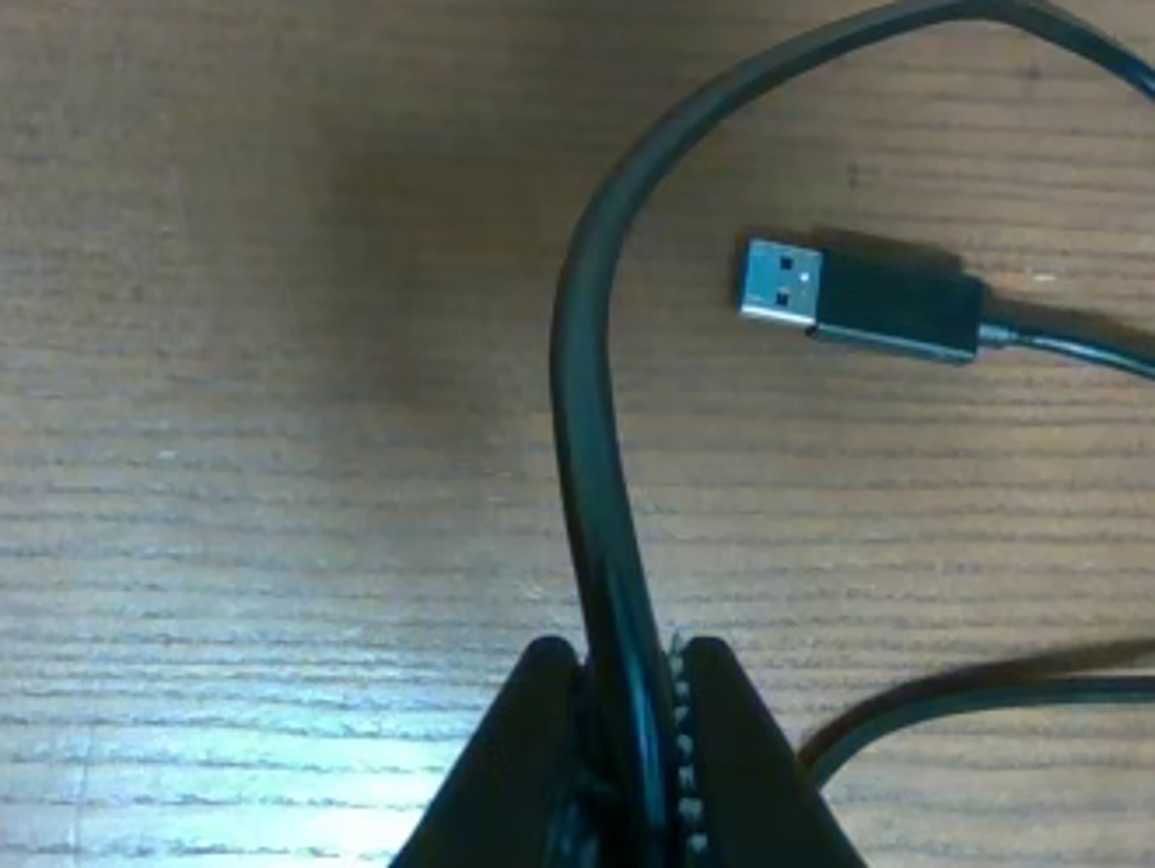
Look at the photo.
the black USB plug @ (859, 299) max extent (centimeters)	4.0
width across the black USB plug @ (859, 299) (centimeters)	1.5
